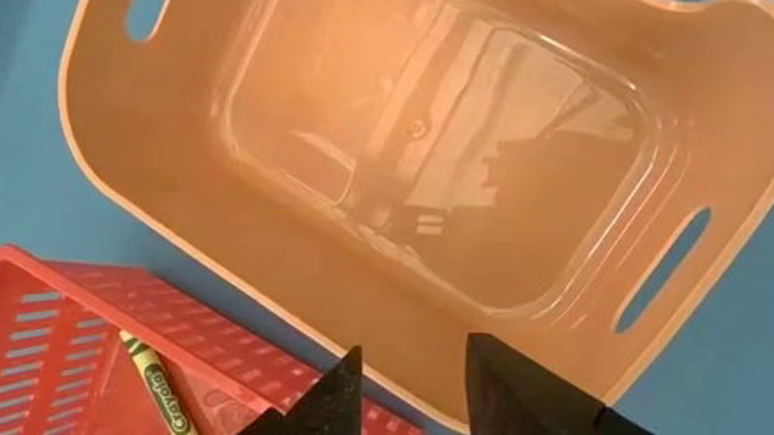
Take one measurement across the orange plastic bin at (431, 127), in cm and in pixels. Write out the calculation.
True size ≈ 16.1 cm
Opposite edges: (60, 81), (743, 243)
Size in pixels = √((743 − 60)² + (243 − 81)²) = 702 px
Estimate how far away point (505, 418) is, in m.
0.082
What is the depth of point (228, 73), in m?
0.192
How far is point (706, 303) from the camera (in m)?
0.164
